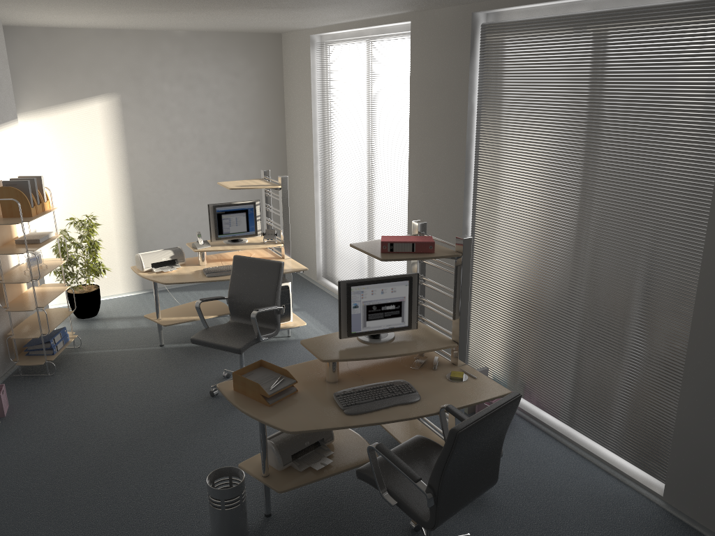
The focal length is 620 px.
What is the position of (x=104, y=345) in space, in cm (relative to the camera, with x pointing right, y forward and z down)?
(-246, 602, 76)

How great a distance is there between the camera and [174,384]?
17.3 feet

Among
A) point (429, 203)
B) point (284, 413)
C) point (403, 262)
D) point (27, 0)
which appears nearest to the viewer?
point (284, 413)

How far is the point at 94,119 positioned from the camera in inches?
266

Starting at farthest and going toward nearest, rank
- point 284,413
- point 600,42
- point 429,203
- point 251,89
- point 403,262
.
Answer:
point 251,89 > point 403,262 > point 429,203 > point 600,42 > point 284,413

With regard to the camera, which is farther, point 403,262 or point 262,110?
point 262,110

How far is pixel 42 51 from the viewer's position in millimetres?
6366

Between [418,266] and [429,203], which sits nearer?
[418,266]

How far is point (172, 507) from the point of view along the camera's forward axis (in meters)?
3.75

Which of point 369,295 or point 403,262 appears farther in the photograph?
point 403,262

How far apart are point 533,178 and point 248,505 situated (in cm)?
287

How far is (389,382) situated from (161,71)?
5.01 meters

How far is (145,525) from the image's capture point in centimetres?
360

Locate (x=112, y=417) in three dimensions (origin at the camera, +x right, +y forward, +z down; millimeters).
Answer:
(-1880, 4757, 1145)

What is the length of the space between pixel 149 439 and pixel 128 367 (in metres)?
1.29

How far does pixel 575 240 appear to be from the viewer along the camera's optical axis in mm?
4108

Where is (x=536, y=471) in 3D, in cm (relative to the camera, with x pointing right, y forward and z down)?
(118, 407, 134)

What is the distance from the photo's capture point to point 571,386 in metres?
4.34

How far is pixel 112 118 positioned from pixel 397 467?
5.55 m

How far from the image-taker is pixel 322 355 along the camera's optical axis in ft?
12.2

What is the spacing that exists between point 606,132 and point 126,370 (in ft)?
14.2

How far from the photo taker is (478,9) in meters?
4.48

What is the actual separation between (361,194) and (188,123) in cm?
232
